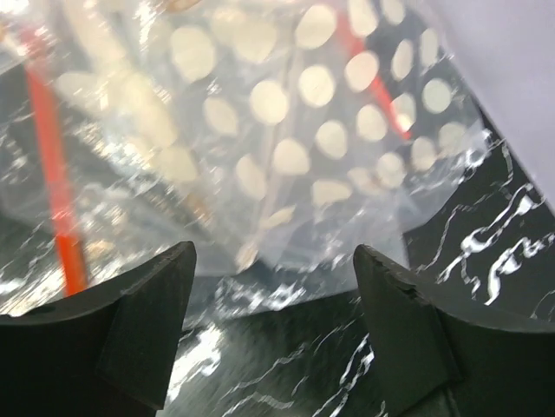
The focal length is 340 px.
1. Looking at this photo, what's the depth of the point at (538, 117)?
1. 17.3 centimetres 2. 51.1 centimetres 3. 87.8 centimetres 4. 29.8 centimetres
4
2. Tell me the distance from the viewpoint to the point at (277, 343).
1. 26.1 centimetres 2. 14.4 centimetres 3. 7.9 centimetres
1
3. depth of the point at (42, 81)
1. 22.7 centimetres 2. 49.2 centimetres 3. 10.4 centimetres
1
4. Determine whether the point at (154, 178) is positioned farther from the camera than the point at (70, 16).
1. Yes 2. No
1
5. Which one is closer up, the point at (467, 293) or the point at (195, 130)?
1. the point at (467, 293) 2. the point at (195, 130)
2
